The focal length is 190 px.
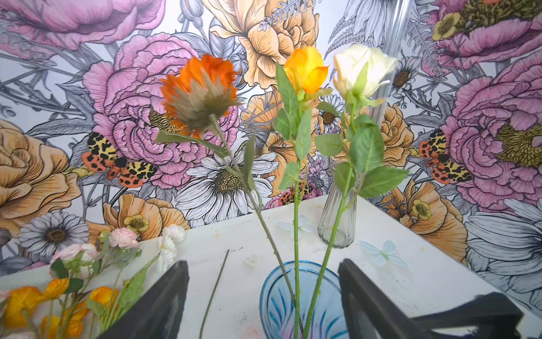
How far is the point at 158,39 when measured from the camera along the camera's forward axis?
1.387 feet

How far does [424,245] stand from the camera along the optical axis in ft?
1.84

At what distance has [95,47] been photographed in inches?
15.25

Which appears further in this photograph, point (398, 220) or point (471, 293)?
point (398, 220)

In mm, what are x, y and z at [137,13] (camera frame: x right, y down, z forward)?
(-263, -291, 395)

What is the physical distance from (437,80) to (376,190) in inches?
23.46

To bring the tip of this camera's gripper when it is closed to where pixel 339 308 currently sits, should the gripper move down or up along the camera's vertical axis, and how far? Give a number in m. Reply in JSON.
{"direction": "down", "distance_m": 0.094}

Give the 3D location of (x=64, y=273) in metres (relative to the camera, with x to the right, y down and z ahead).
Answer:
(-0.389, 0.203, 0.370)

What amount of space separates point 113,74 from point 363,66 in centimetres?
48.9

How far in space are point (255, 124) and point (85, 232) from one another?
0.53 m

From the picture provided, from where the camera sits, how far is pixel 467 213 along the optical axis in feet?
1.77

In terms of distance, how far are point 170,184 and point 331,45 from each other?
2.040 ft

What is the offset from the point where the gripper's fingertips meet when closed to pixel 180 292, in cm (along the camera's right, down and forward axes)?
(-3.7, 0.3, -0.9)

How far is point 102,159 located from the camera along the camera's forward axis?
18.07 inches

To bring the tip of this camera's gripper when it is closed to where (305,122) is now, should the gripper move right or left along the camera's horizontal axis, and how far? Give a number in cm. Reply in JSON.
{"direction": "right", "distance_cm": 4.4}

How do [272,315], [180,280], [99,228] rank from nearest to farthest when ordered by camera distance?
1. [180,280]
2. [272,315]
3. [99,228]

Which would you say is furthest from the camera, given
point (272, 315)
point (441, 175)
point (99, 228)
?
point (441, 175)

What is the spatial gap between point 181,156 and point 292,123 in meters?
0.41

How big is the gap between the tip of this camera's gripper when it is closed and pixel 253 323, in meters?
0.37

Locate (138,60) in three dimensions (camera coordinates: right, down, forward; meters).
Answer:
(-0.278, -0.213, 0.421)

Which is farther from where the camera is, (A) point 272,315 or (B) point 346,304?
(A) point 272,315

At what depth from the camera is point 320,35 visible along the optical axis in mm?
565

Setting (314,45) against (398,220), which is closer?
(314,45)

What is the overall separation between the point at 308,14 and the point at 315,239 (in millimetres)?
603

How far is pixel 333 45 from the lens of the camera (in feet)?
1.94

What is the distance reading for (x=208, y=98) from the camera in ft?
0.67

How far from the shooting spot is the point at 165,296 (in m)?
0.07
